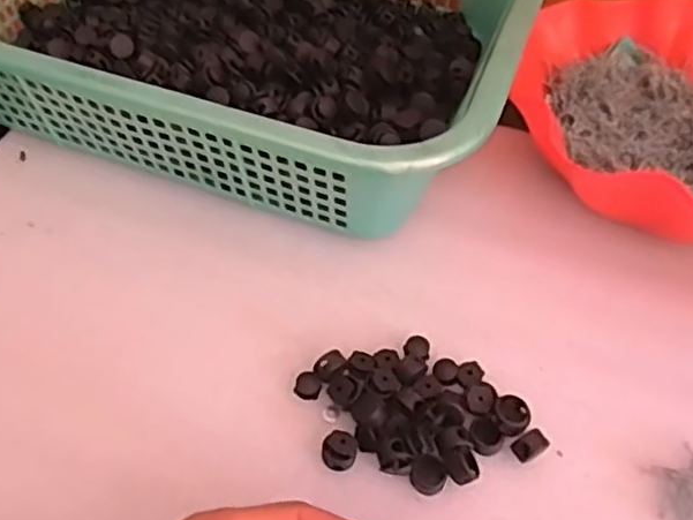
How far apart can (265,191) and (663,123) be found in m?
0.258

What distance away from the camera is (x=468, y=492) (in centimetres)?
35.1

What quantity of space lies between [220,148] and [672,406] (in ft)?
0.899

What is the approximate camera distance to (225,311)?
0.409 meters

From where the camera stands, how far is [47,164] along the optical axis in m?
0.469

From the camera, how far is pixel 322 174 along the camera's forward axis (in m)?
0.381

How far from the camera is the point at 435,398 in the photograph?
1.201 ft

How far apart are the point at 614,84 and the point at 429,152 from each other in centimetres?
21.0

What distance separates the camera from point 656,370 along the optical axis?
1.307 ft

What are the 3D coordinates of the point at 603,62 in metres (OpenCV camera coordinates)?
(0.173, -0.134, 0.505)

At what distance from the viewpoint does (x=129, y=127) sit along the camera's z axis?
1.337 ft

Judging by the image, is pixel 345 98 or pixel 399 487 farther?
pixel 345 98

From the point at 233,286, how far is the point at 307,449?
0.111m

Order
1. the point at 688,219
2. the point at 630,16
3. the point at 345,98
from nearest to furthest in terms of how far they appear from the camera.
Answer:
the point at 688,219, the point at 345,98, the point at 630,16

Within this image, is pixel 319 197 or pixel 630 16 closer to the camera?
pixel 319 197

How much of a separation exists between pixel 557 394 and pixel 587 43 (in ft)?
0.861

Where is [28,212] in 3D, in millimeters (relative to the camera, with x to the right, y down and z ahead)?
(-204, -30, 443)

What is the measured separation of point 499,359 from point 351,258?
105 mm

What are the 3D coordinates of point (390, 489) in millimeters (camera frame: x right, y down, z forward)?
(20, 111, 351)

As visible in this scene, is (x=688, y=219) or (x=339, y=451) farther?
(x=688, y=219)

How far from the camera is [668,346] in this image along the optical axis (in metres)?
0.407

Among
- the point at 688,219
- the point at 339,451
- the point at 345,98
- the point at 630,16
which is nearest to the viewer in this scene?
the point at 339,451

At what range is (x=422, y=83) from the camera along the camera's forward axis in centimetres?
48.7
